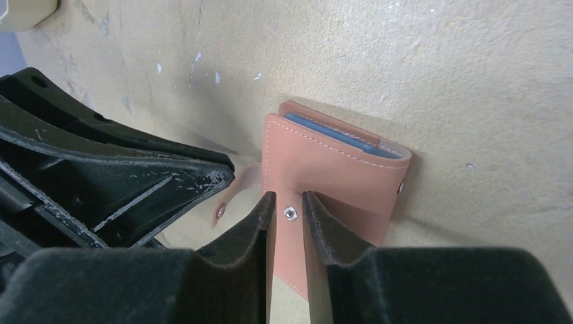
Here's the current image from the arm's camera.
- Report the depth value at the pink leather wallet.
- About 0.134 meters from the camera.
